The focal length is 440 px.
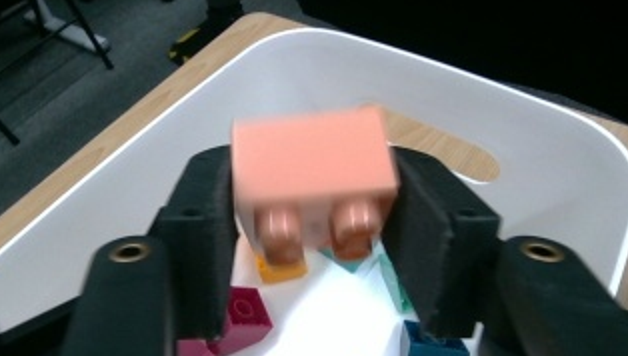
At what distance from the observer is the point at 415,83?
0.717 ft

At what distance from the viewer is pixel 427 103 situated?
8.76 inches

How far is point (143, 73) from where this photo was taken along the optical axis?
1578 mm

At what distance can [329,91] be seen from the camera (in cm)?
25.6

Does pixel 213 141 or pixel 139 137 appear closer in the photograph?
pixel 139 137

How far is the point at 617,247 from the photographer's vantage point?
14.9 cm

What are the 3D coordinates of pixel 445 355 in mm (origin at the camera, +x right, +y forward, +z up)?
(69, 231, -94)

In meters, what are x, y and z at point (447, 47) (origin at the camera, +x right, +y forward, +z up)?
(0.311, 1.059, 0.307)

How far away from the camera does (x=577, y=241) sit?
196 millimetres

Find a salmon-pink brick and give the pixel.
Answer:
(315, 165)

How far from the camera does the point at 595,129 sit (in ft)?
0.576

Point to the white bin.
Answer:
(563, 159)

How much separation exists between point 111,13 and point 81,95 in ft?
1.747

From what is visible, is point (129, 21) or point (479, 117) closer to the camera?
point (479, 117)

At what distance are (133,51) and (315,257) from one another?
163.4 centimetres

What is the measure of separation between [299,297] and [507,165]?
15.4 centimetres

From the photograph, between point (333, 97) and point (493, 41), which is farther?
point (493, 41)

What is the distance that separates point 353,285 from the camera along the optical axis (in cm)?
29.5

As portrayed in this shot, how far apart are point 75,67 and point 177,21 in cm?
44.5
